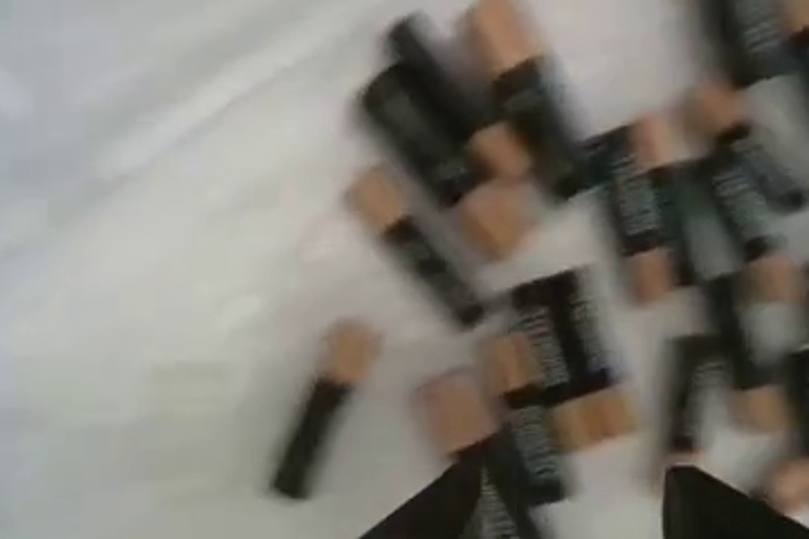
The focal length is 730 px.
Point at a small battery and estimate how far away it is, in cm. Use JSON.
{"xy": [351, 342], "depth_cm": 16.5}
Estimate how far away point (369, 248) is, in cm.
17.1
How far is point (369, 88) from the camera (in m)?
0.158
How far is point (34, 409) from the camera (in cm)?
16.0
